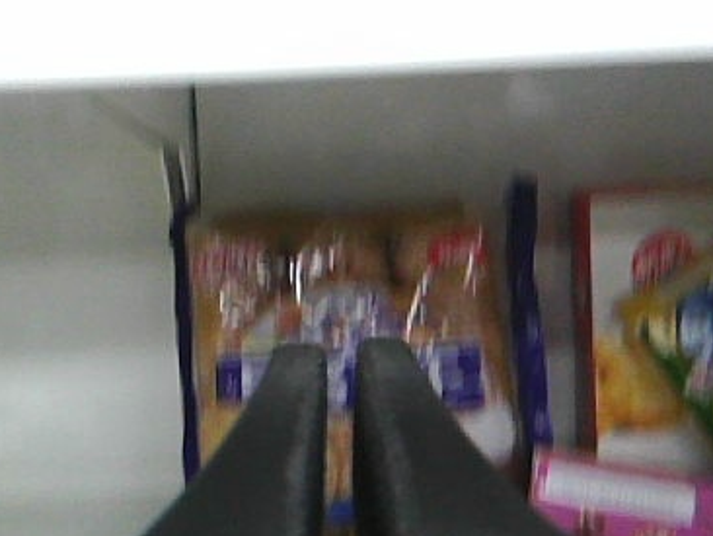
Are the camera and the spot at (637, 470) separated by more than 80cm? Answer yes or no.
No
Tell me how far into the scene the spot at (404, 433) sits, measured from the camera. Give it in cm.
9.4cm
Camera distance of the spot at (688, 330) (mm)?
504mm
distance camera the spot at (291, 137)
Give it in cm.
56.4cm
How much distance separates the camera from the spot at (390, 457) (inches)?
3.6in
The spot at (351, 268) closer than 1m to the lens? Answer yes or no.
Yes
